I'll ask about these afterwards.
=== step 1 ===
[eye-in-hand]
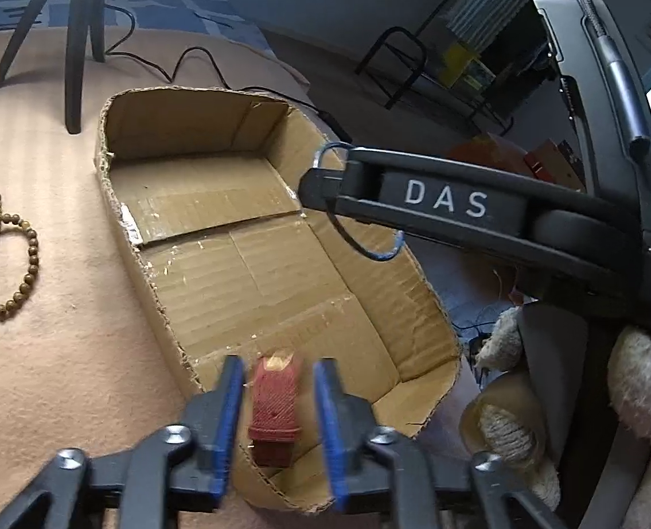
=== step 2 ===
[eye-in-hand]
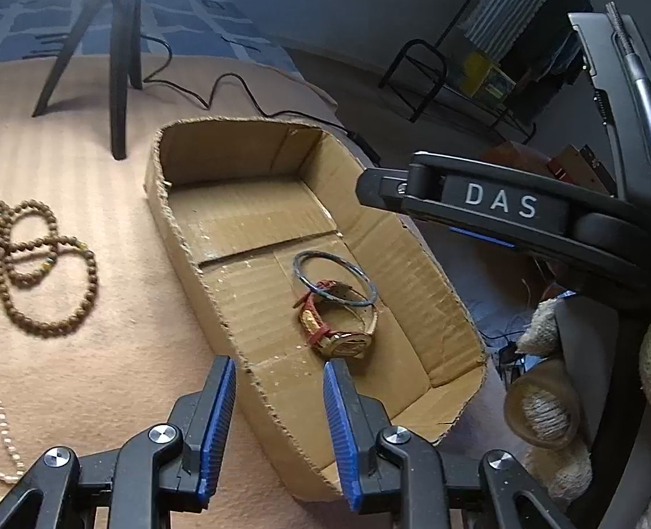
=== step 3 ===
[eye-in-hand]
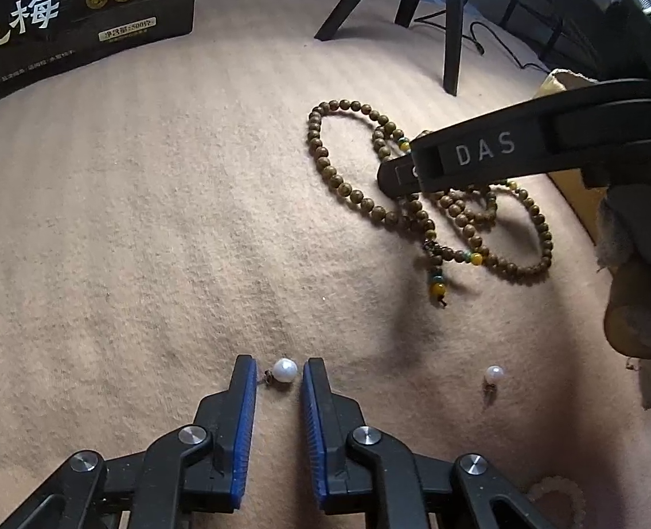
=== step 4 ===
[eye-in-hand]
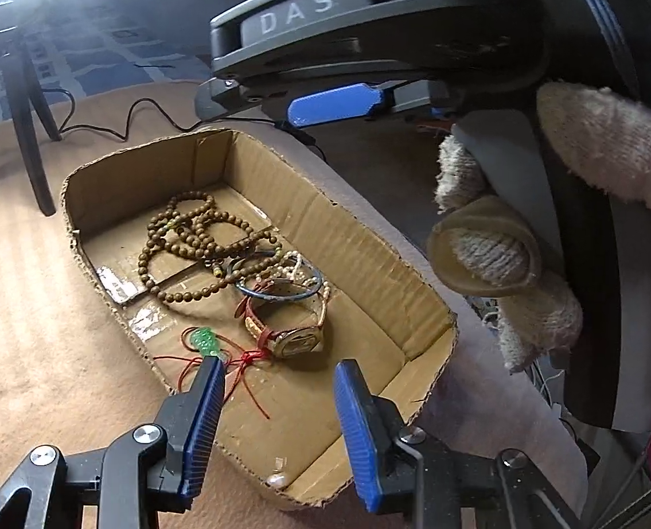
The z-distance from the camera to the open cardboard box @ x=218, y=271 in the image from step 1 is 8.9 in.
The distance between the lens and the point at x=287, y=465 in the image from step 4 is 7.4 in.
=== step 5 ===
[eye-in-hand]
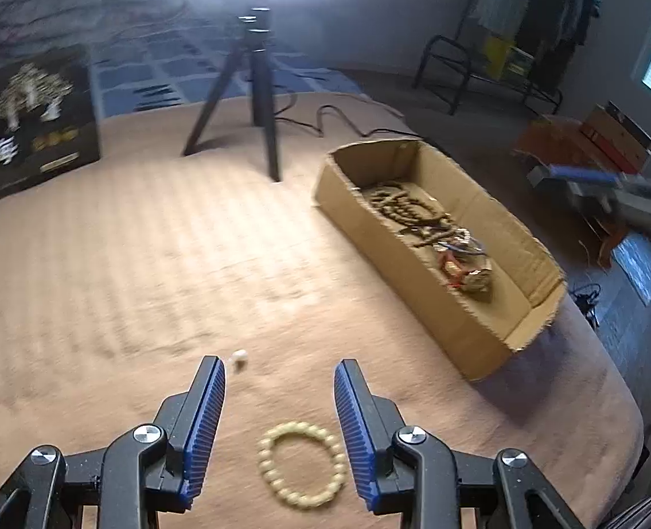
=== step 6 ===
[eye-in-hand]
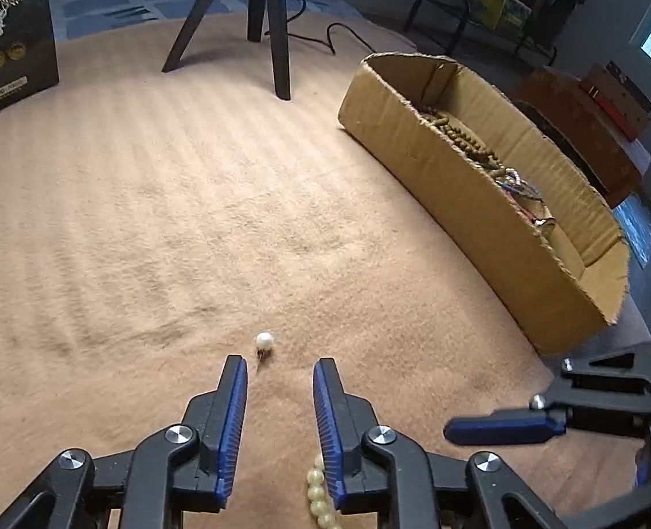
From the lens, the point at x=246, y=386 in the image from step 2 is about 6.3 in away.
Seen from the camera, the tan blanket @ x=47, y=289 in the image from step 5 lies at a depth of 9.3 in.
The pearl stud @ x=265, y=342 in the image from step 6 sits 6.4 in from the camera.
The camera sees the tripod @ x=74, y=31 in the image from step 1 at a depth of 7.0 in.
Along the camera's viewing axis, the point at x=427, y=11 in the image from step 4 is 2.1 in out.
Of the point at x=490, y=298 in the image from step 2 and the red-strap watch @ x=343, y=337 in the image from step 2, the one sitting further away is the point at x=490, y=298 in the image from step 2.
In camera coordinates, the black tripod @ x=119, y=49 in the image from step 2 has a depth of 8.6 in.
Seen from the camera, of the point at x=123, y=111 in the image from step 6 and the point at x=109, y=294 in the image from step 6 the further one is the point at x=123, y=111 in the image from step 6.
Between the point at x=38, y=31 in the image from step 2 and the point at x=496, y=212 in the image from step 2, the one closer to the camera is the point at x=496, y=212 in the image from step 2.
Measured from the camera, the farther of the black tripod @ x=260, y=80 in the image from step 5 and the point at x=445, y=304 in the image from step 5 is the black tripod @ x=260, y=80 in the image from step 5.
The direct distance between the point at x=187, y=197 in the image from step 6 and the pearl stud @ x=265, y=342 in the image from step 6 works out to 4.0 in.
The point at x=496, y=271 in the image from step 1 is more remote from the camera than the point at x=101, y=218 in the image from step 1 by 45.7 in.
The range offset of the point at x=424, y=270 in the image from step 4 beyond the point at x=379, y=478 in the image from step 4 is 12.1 in.
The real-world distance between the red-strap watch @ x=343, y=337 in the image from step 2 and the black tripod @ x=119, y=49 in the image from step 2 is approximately 11.5 in.
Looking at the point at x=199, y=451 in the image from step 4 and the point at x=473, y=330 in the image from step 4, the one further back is the point at x=473, y=330 in the image from step 4.
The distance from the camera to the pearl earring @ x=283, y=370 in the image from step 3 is 4.7 in.
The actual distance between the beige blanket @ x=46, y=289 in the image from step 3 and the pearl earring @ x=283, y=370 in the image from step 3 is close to 4.1 in.
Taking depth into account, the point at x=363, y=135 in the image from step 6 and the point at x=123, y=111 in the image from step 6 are 7.6 in apart.
